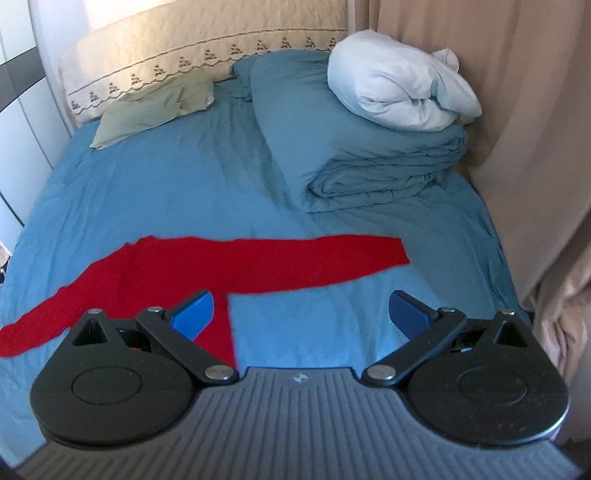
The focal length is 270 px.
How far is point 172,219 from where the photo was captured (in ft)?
2.42

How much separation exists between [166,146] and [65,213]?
51.3 centimetres

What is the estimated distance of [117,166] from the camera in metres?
0.96

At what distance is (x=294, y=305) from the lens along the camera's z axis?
0.56 m

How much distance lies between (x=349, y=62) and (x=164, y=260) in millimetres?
694

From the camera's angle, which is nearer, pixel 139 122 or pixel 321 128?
pixel 321 128

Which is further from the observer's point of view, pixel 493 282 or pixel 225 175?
pixel 225 175

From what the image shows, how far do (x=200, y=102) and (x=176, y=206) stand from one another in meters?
0.71

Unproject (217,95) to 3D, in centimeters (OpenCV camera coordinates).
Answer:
(-44.4, -75.4, 128.9)

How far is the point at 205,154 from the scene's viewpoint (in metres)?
0.95

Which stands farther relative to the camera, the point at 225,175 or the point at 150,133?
the point at 150,133

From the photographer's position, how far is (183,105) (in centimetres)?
112.1

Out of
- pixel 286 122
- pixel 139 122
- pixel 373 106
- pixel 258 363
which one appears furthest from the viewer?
pixel 139 122

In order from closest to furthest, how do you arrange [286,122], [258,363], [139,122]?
[258,363] < [286,122] < [139,122]

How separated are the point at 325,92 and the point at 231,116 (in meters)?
0.55

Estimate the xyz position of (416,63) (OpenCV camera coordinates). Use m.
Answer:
(0.281, -0.420, 0.531)

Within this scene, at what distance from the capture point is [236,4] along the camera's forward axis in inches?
42.18

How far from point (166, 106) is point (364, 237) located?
3.593ft

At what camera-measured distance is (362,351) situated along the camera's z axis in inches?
19.33

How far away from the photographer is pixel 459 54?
24.84 inches

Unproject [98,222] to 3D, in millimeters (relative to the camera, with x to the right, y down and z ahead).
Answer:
(-675, -47, 741)

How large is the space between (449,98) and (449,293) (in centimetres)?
48.0

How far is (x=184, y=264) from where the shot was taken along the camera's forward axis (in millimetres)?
628
